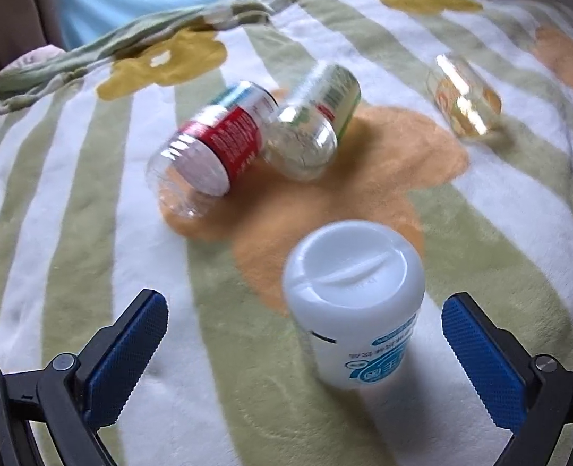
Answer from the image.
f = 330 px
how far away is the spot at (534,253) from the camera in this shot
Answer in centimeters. ~18.4 cm.
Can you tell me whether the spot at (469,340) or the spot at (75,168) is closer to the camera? The spot at (469,340).
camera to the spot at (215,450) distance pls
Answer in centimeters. ~14.4 cm.
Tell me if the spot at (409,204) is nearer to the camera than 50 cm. Yep.
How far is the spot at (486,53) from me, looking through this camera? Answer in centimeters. ~39.5 cm.
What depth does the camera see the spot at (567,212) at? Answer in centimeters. ~20.1 cm.
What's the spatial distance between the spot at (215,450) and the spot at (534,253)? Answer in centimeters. ~23.8 cm.
